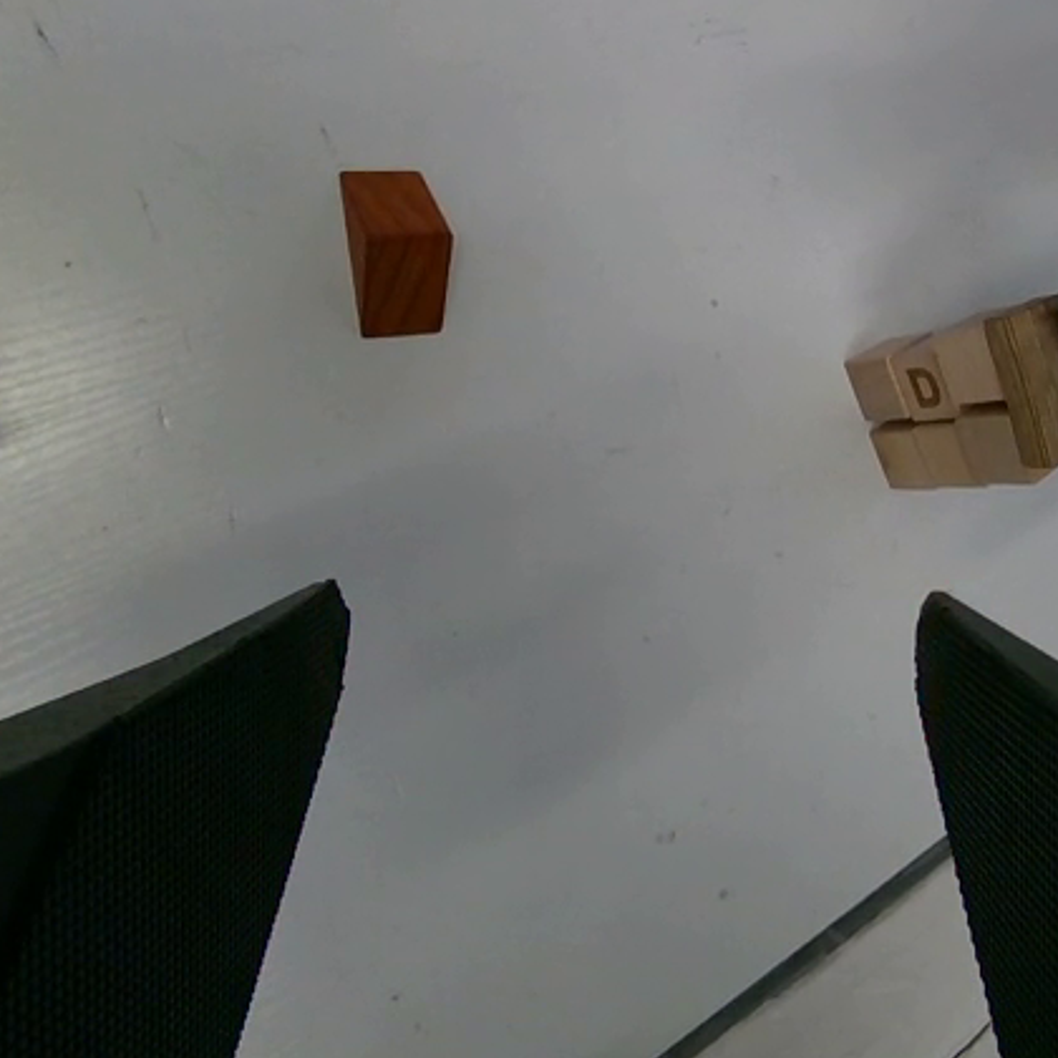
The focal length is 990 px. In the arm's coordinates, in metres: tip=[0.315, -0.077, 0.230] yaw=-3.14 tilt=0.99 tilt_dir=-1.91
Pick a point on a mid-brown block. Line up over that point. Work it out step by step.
Mid-brown block: pixel (401, 240)
Going straight down, the gripper lands at: (362, 546)
Offset right in the image ≈ 0.006 m
Offset up in the image ≈ 0.103 m
Image right, in the arm's axes = (cos(yaw), sin(yaw)) = (cos(-3.14), sin(-3.14)) = (-1.000, -0.002)
Image up, in the arm's axes = (-sin(yaw), cos(yaw)) = (0.002, -1.000)
Move = offset right × image right + offset up × image up = 0.006 × (-1.000, -0.002) + 0.103 × (0.002, -1.000) = (-0.006, -0.103) m
Goal = tip + move = (0.315, -0.077) + (-0.006, -0.103) = (0.309, -0.180) m
Distance to move = √((-0.006)² + (-0.103)²) = 0.103 m
Already lined up (within 0.02 m)? 0.103 ≥ 0.02, so no
